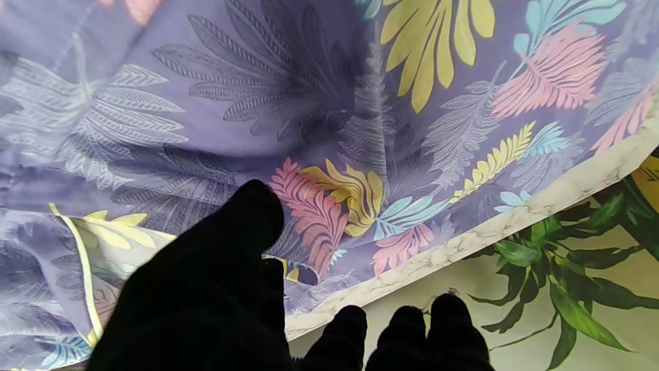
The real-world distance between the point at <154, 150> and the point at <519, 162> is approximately 29.7 cm.
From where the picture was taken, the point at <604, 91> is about 22.7 cm away.
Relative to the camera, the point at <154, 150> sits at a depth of 14.2 cm.
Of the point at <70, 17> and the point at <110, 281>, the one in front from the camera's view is the point at <70, 17>.
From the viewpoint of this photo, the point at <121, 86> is 11.6 cm away.
